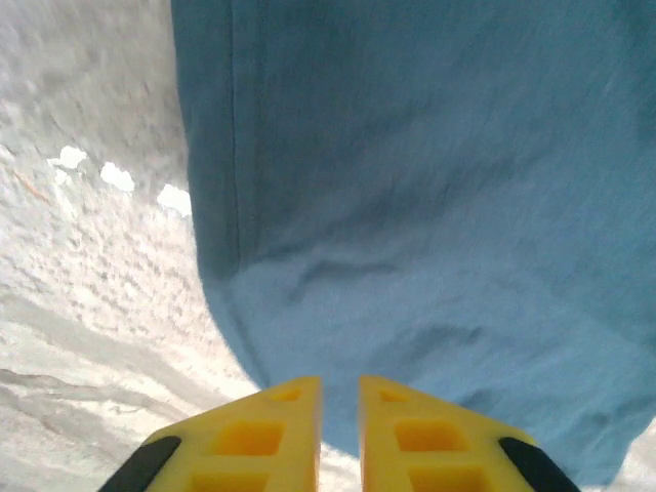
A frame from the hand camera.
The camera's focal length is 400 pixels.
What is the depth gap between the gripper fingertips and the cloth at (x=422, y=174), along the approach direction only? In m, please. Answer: Estimated 0.046m.
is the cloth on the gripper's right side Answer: Yes
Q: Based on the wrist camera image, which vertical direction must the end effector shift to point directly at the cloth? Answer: Up, in its own frame.
